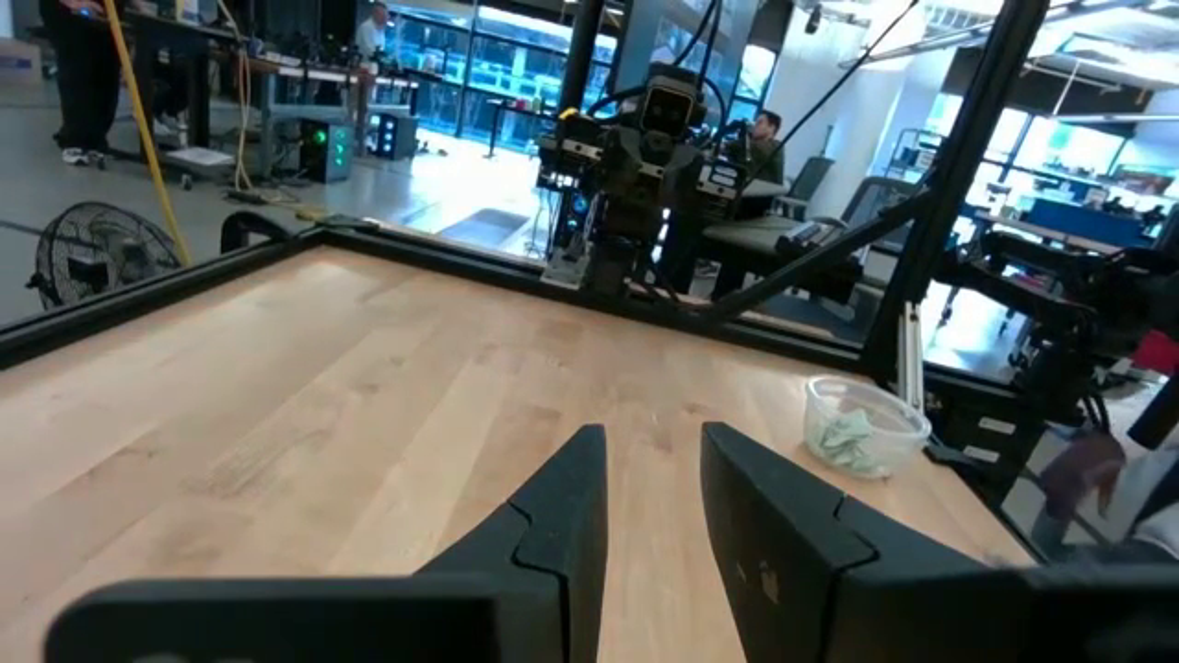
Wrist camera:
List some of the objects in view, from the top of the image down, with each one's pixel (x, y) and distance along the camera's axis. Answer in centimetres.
black computer tower: [395, 139]; 472.6 cm
black computer tower: [325, 146]; 433.8 cm
black floor fan: [91, 249]; 150.4 cm
clear plastic bowl: [855, 428]; 48.0 cm
light green cloth: [840, 442]; 49.4 cm

